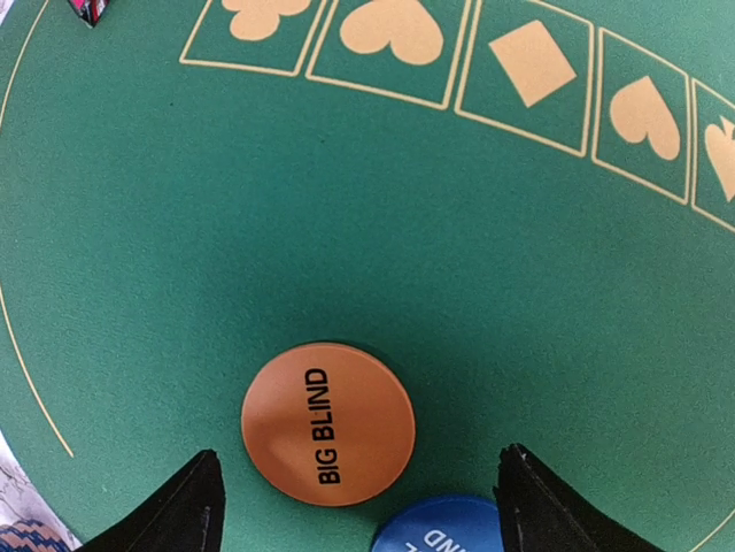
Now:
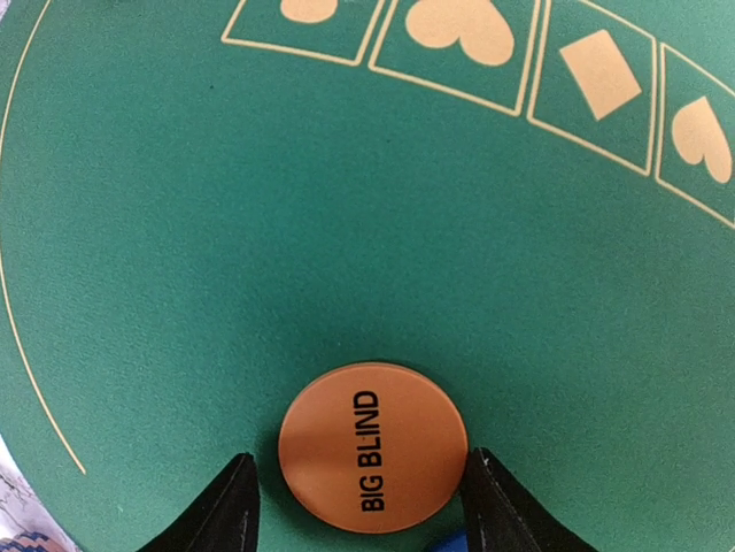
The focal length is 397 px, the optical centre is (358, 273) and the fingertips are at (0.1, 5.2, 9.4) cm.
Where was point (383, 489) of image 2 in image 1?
[337, 462]
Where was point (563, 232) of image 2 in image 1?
[493, 215]
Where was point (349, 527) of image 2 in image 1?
[309, 500]
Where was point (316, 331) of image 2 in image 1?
[264, 315]
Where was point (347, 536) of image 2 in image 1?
[308, 508]
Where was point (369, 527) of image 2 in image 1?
[327, 499]
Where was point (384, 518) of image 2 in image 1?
[341, 490]
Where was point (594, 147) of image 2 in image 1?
[525, 133]
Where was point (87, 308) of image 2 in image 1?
[72, 305]
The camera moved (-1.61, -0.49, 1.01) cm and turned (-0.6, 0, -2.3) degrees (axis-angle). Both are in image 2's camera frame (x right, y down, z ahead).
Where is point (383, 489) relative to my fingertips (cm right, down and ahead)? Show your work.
In image 1: (337, 462)
Lens distortion: too large to triangulate
Depth ≈ 8.9 cm
Right of the camera ≈ 0.6 cm
Down from the camera ≈ 5.4 cm
Offset = (right, down, depth) − fingertips = (0.6, 5.4, 8.9) − (0.1, 5.2, 9.4) = (0.5, 0.2, -0.5) cm
Between the fingers? yes
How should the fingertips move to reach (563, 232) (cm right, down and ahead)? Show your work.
In image 1: (493, 215)
Lens distortion: too large to triangulate
Depth ≈ 9.5 cm
Right of the camera ≈ 5.4 cm
Down from the camera ≈ -1.1 cm
Offset = (right, down, depth) − fingertips = (5.4, -1.1, 9.5) − (0.1, 5.2, 9.4) = (5.3, -6.3, 0.1) cm
Between the fingers? no
